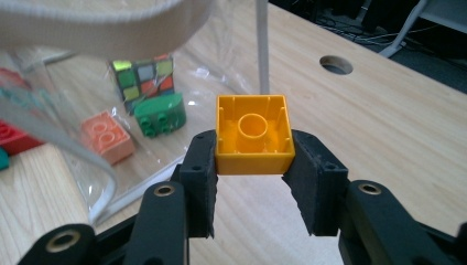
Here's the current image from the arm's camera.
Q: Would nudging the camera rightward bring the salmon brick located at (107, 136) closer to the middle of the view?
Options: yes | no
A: no
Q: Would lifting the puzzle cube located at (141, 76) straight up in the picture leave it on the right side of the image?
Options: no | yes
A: no
